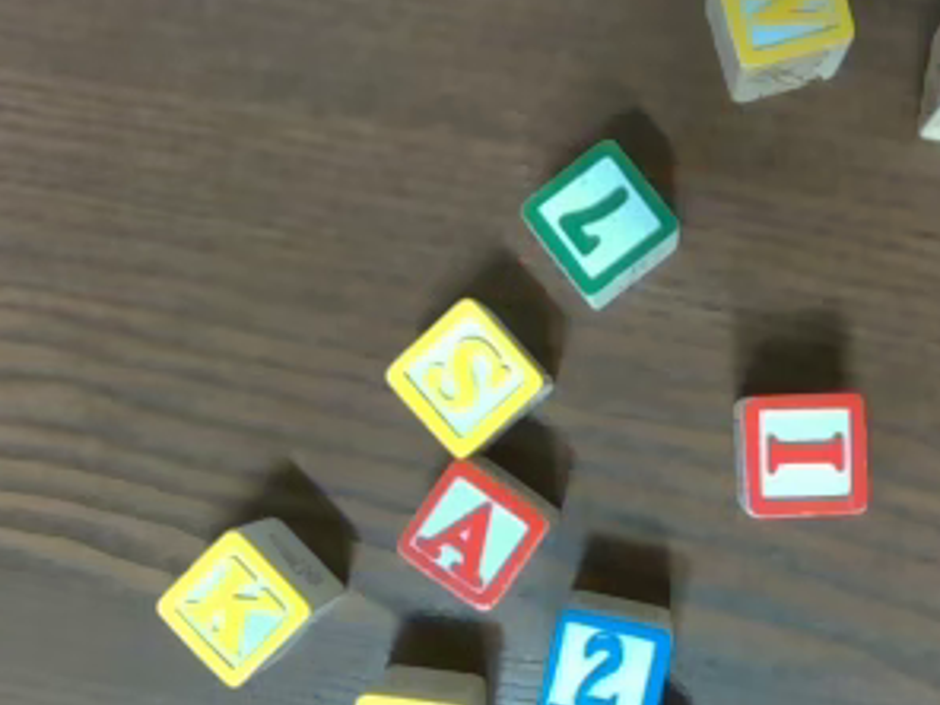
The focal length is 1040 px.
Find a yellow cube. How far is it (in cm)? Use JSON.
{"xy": [468, 379], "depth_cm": 26.1}
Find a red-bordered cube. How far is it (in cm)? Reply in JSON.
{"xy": [474, 531], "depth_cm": 26.1}
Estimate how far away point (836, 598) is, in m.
0.289
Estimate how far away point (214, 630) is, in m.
0.263
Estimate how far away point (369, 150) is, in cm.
29.0
